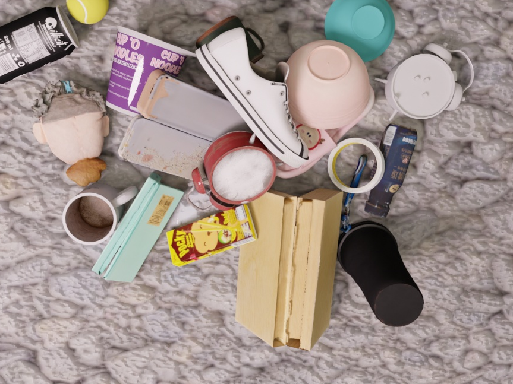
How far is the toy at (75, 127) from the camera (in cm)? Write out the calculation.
Edge pixels: (70, 80), (71, 180)
True size parallel to the image plane: about 16.3 cm
Size in the image = sqrt((71 - 70)^2 + (180 - 80)^2) = 100 px
Focal length: about 550 px
Depth = focal length * true size / size in the image = 550 * 16.3 / 100 = 89.7 cm
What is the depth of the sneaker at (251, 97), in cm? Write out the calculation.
Edge pixels: (213, 38), (307, 161)
True size parallel to the image plane: about 23.3 cm
Size in the image = sqrt((307 - 213)^2 + (161 - 38)^2) = 155 px
Depth = focal length * true size / size in the image = 550 * 23.3 / 155 = 82.7 cm
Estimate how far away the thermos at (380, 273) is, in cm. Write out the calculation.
Edge pixels: (351, 225), (416, 319)
True size parallel to the image plane: about 18.5 cm
Size in the image = sqrt((416 - 351)^2 + (319 - 225)^2) = 114 px
Depth = focal length * true size / size in the image = 550 * 18.5 / 114 = 89.3 cm
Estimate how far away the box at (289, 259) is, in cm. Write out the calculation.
Edge pixels: (318, 188), (301, 349)
True size parallel to the image plane: about 27.1 cm
Size in the image = sqrt((318 - 301)^2 + (349 - 188)^2) = 162 px
Depth = focal length * true size / size in the image = 550 * 27.1 / 162 = 92.0 cm
